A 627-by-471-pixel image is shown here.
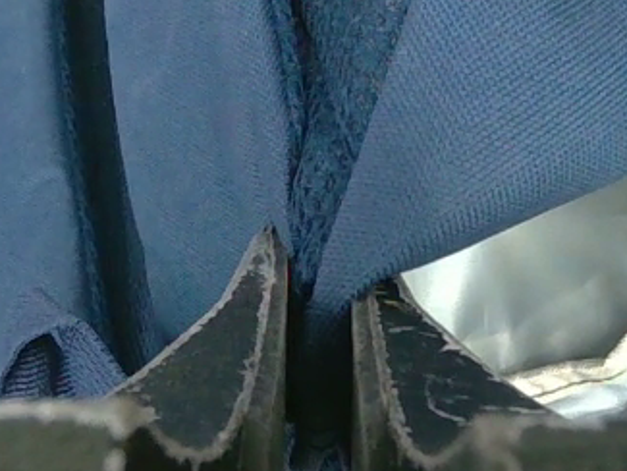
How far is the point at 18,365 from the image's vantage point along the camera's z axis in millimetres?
237

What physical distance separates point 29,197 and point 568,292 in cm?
17.9

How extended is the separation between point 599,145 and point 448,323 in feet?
0.615

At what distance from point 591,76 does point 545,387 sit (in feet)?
0.530

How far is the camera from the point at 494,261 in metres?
0.314

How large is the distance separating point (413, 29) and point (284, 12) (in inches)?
1.45

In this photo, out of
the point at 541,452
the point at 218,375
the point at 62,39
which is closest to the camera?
the point at 541,452

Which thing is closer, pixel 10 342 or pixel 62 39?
pixel 10 342

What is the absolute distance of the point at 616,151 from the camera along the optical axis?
13.7 centimetres

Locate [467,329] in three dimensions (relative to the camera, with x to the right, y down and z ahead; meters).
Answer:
(0.057, 0.034, 0.313)

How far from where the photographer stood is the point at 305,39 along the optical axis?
163mm

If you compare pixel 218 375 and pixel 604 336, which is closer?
pixel 218 375

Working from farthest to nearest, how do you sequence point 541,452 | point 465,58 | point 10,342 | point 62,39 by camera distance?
point 62,39 > point 10,342 > point 465,58 > point 541,452

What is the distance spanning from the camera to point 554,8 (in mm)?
139

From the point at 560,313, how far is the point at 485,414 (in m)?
0.224

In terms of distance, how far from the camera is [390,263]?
132 mm

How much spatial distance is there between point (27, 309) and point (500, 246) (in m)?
0.169

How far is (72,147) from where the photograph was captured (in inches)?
10.01

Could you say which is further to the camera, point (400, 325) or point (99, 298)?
point (99, 298)

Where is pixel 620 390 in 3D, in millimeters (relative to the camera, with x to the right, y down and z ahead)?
(98, 49, 269)

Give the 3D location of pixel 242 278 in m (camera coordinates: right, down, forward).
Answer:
(-0.010, 0.006, 0.117)

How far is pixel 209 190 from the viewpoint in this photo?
182mm

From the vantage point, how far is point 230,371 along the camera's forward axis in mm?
88
